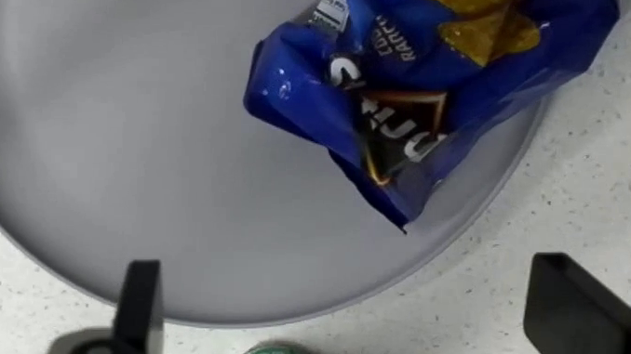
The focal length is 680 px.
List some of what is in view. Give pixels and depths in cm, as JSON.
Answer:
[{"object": "crumpled blue chip bag", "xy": [454, 47], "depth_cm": 25.8}]

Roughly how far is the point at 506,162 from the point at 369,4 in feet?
0.379

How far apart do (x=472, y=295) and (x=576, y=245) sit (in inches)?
2.21

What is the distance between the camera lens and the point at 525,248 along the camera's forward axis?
358 millimetres

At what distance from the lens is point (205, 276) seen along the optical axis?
327 mm

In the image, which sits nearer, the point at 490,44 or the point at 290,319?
the point at 490,44

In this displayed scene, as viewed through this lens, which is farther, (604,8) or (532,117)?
(532,117)

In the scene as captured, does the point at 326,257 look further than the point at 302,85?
Yes

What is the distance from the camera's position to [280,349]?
34.9 centimetres

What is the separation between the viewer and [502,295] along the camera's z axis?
0.367 m

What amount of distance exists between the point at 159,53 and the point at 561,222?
0.698 ft

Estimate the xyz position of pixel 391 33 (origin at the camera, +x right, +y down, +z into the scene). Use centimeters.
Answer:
(2.5, -5.0, 24.5)

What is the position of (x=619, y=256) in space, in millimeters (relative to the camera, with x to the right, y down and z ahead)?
(152, 41, 369)

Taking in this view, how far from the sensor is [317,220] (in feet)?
1.077

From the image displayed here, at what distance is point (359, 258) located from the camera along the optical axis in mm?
336

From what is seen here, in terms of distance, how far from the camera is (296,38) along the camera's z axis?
0.823 feet

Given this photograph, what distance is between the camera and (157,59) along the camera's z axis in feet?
0.944

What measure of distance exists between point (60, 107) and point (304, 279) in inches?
5.60
